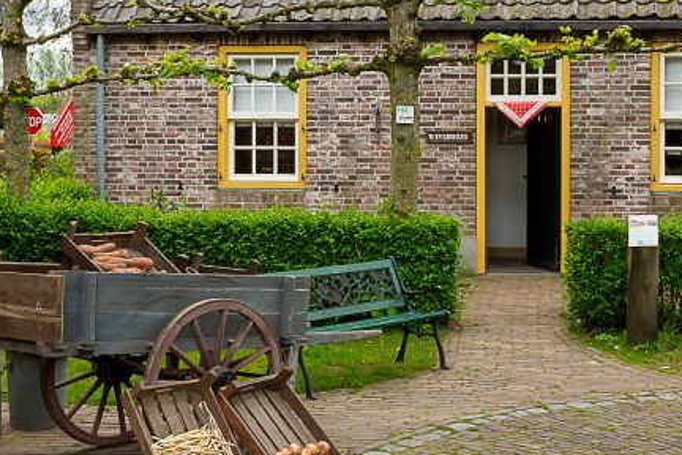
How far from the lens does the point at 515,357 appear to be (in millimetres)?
9955

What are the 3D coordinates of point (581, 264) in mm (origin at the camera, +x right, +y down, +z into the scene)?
(2164, 335, 10654)

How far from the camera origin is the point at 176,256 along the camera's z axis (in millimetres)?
11017

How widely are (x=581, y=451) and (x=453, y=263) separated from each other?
4.07 m

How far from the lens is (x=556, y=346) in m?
10.4

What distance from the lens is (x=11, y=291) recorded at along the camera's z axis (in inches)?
255

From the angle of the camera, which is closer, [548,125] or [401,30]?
[401,30]

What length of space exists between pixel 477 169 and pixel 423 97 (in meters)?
1.16

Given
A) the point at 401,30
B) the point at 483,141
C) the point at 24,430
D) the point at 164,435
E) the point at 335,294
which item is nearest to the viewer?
the point at 164,435

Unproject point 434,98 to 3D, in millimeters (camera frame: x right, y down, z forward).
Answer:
(1211, -1656, 15281)

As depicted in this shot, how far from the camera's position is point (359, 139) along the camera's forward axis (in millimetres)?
15446

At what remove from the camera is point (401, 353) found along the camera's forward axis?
976cm

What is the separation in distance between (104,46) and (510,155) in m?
5.88

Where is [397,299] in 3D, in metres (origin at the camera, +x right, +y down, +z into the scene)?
(0.46, 0.57, 9.66)

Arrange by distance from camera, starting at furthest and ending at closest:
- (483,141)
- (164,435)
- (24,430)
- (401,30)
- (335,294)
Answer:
(483,141) > (401,30) > (335,294) > (24,430) > (164,435)

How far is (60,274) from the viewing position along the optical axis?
6.26 metres

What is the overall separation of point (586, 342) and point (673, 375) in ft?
4.96

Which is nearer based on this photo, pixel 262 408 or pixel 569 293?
pixel 262 408

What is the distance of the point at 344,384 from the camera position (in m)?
9.09

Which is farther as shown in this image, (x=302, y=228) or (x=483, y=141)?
(x=483, y=141)

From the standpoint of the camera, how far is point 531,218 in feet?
55.7

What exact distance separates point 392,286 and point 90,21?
5.72 meters

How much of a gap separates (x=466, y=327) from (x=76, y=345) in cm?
578
